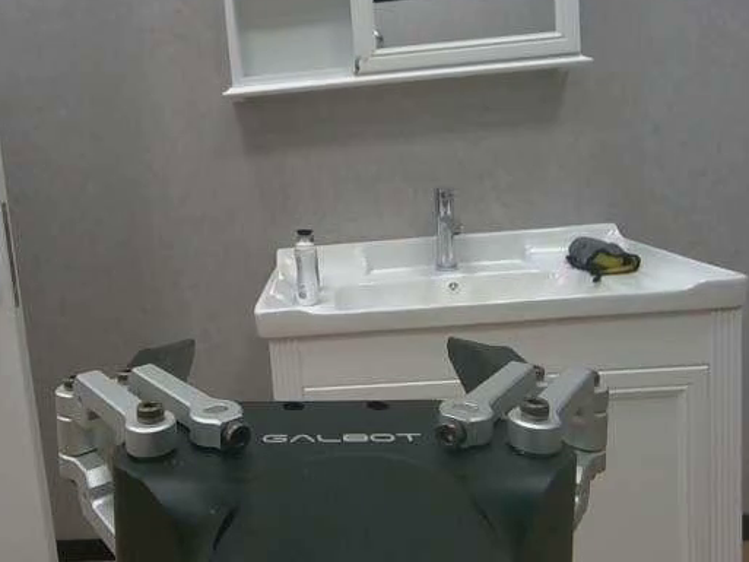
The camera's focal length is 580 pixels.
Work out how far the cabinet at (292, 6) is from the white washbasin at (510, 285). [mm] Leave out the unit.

804

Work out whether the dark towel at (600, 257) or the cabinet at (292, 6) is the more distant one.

cabinet

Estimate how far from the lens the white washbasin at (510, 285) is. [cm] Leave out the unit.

124.7

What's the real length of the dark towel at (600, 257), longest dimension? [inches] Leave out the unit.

5.5

